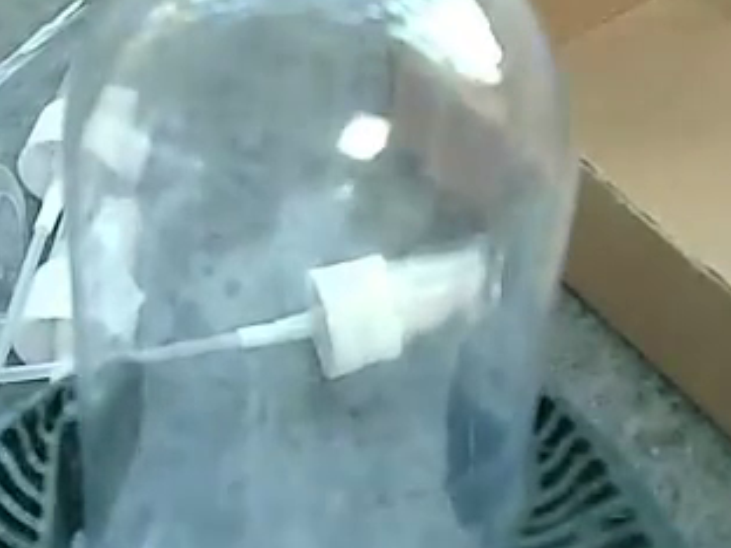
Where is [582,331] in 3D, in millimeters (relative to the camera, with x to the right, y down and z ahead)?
(46, 12, 233)

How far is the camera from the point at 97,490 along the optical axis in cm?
11.5

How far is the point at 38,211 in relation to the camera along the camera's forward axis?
0.831ft

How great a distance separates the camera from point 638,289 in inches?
8.39

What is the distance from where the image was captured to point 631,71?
10.98 inches

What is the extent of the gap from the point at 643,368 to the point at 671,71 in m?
0.091

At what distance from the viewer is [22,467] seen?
0.101m

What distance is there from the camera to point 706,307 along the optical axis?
0.197 metres

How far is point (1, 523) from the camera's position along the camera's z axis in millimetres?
93

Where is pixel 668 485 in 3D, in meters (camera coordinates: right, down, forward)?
(0.057, 0.040, 0.211)

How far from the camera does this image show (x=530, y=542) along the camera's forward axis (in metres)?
0.100

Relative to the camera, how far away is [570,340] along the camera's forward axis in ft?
0.760

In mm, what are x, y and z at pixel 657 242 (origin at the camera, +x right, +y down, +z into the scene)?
(53, -6, 200)

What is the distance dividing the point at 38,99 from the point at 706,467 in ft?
0.611
